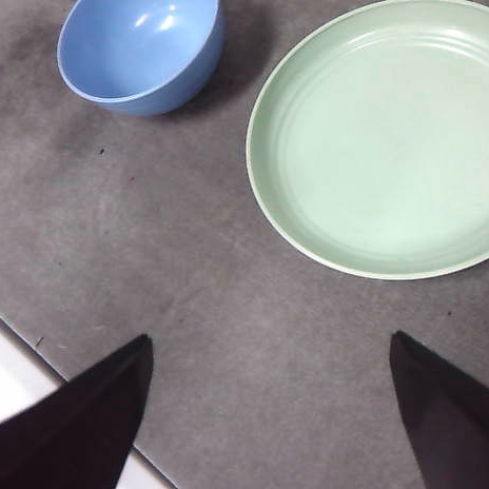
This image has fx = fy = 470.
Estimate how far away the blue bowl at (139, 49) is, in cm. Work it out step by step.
Physical span ~ 13.1 cm
Edge pixels: (57, 49), (221, 49)
Apparent span = 221 - 57 = 164 px
Distance from the camera = focal length * physical span / apparent span = 470 * 13.1 / 164 = 37.5 cm
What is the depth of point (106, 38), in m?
0.406
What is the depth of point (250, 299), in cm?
31.7
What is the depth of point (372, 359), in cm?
28.3
